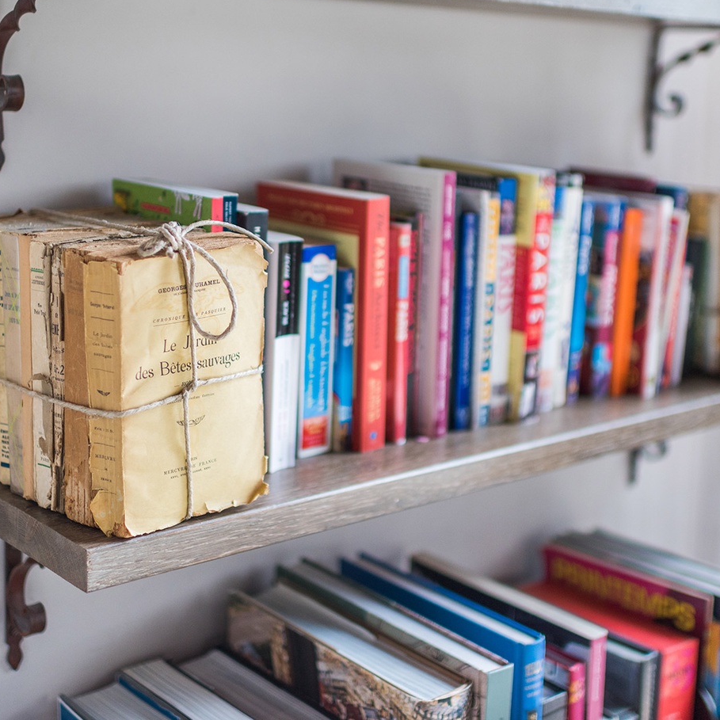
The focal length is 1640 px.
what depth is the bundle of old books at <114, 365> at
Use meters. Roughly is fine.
1.01 meters
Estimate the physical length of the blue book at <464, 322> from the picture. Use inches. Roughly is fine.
7 inches
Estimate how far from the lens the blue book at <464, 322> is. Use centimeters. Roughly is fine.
128 centimeters
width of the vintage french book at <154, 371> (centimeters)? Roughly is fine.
12 centimeters
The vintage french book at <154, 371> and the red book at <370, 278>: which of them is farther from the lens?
the red book
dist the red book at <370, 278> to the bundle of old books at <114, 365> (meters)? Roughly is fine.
0.25 meters
